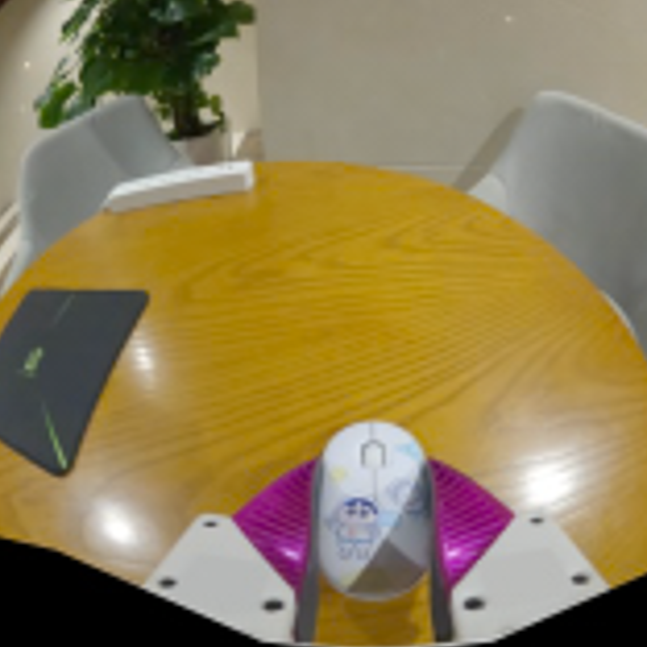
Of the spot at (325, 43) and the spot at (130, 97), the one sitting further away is the spot at (130, 97).
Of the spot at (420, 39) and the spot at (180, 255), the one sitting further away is the spot at (420, 39).
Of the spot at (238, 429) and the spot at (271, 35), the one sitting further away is the spot at (271, 35).
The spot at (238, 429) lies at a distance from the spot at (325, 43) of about 34.2 inches.
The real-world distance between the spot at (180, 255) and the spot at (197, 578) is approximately 14.0 inches.
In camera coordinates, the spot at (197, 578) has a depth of 2.8 inches.
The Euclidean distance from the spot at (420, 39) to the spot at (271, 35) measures 14.5 inches.
